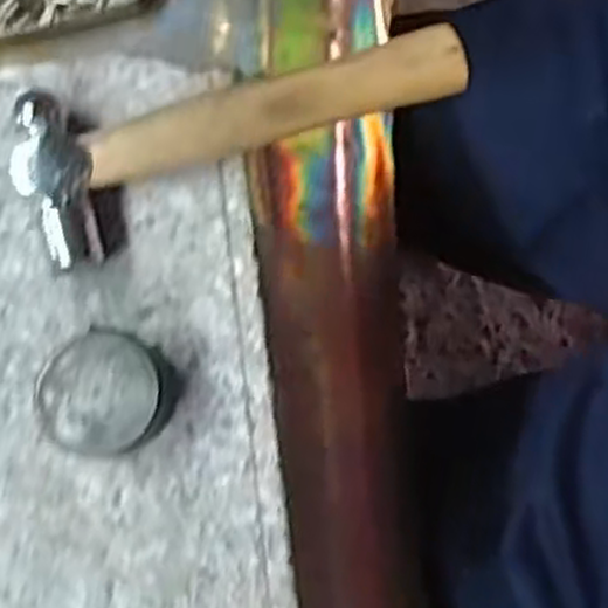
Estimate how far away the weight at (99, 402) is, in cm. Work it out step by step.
Endpoints: (33, 393), (182, 393)
Real span ≈ 4.7 cm
Span in the image = 182 − 33 = 149 px
Focal length ≈ 930 px
Depth = focal length × real span ÷ span in the image = 930 × 4.7 ÷ 149 = 29.3 cm
